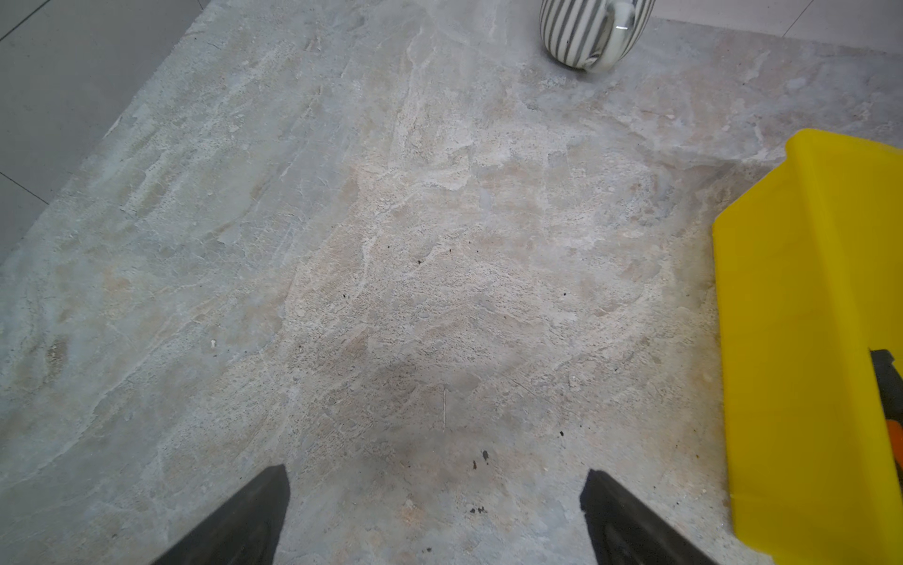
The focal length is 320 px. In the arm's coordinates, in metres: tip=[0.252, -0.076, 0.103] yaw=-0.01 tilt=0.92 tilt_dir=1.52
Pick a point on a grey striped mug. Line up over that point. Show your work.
Grey striped mug: pixel (586, 29)
Going straight down, the gripper lands at: (429, 467)
Gap right in the picture ~ 0.139 m
Gap up in the picture ~ 0.325 m
Picture right, in the arm's axes = (cos(yaw), sin(yaw)) = (cos(-0.01), sin(-0.01)) = (1.000, -0.010)
Picture up, in the arm's axes = (-sin(yaw), cos(yaw)) = (0.010, 1.000)
Move = gap right * picture right + gap up * picture up = 0.139 * (1.000, -0.010) + 0.325 * (0.010, 1.000) = (0.142, 0.324) m
Goal = tip + move = (0.252, -0.076) + (0.142, 0.324) = (0.394, 0.248) m
Length of the move = sqrt(0.142**2 + 0.324**2) = 0.354 m
Lined up before moving (within 0.02 m)? 0.354 >= 0.02, so no
